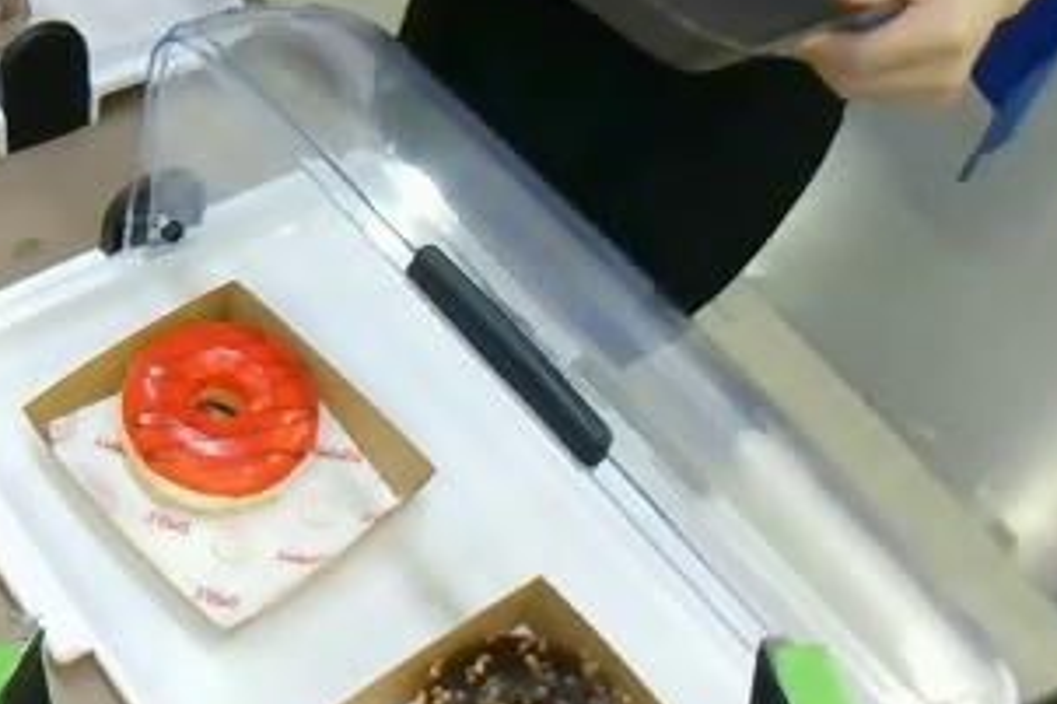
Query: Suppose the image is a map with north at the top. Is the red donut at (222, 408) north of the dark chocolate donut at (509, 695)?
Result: yes
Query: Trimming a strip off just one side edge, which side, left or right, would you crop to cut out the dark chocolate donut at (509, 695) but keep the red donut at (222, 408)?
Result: right
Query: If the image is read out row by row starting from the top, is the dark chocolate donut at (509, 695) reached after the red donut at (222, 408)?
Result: yes
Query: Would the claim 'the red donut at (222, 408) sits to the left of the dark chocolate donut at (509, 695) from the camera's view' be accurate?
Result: yes
